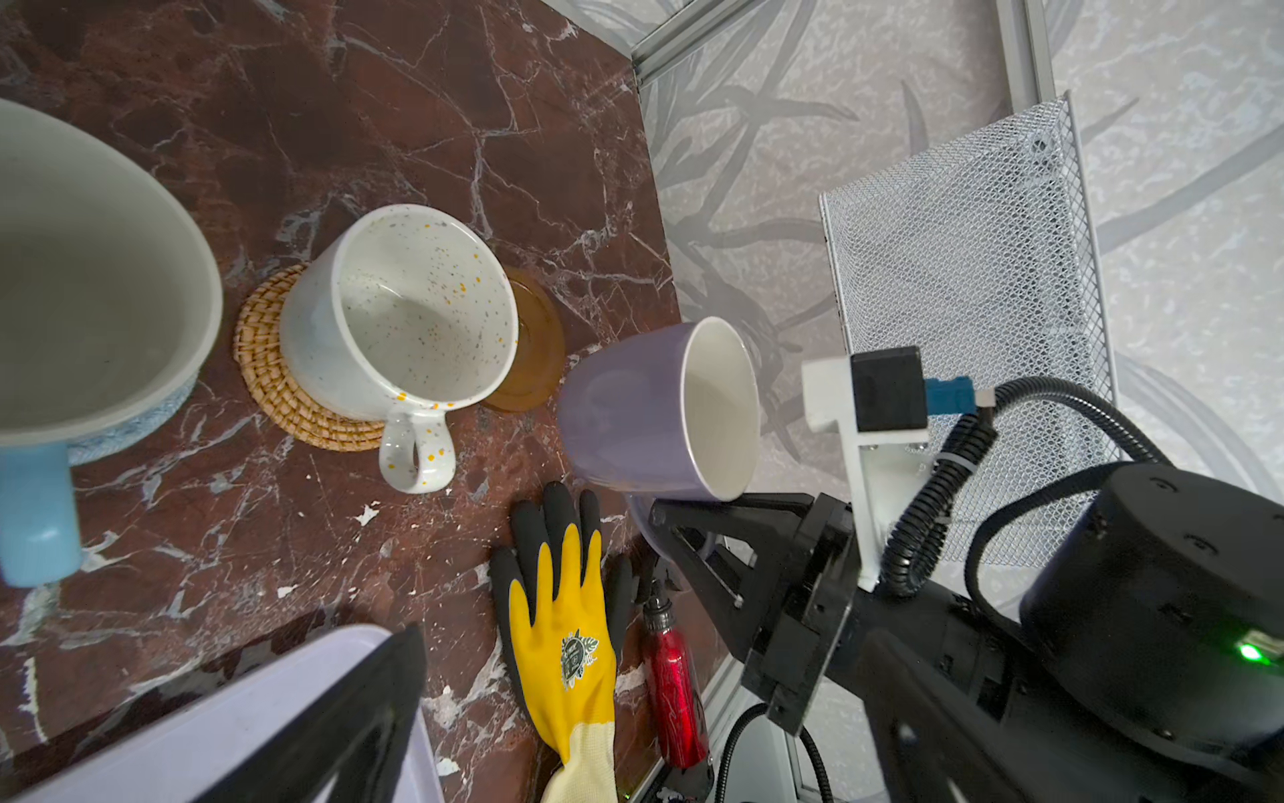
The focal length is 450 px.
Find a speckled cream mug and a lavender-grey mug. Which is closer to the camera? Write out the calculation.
Speckled cream mug: at (398, 316), depth ≈ 28.3 cm
Lavender-grey mug: at (657, 408), depth ≈ 20.5 cm
Depths: 20.5 < 28.3
Closer: lavender-grey mug
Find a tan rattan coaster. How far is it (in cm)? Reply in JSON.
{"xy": [301, 416], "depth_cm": 24.6}
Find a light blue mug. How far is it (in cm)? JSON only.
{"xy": [109, 272], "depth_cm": 17.5}
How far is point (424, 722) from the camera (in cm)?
26.8
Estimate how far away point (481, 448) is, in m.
0.33
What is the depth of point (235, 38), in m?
0.25
